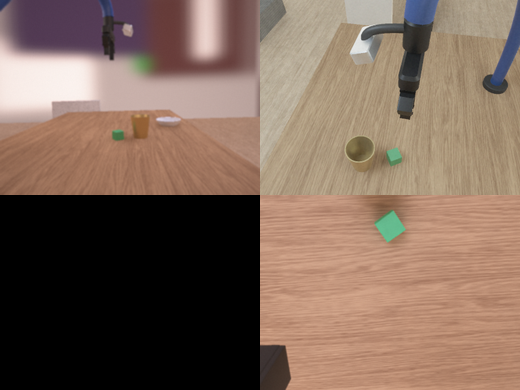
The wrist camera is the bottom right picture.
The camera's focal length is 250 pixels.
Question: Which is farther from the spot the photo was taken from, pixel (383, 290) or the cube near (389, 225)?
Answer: pixel (383, 290)

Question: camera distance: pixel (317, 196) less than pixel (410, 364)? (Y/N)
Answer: Y

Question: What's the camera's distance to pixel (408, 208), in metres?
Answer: around 0.393 m

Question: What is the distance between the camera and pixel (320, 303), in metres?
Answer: around 0.443 m

